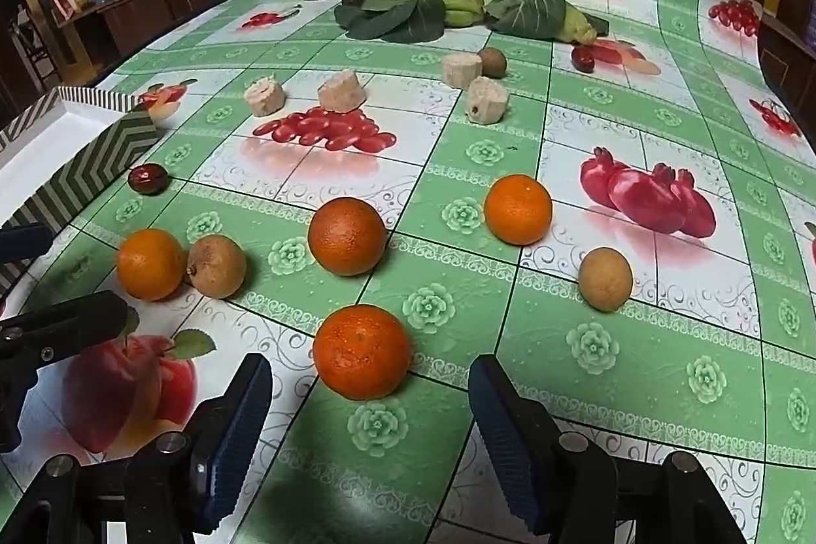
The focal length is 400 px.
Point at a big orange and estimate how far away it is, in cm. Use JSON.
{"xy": [360, 349], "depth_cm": 12.3}
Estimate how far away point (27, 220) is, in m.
0.193
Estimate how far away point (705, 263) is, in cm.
14.8
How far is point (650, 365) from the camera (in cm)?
12.7
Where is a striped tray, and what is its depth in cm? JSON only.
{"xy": [110, 154], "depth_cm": 23.6}
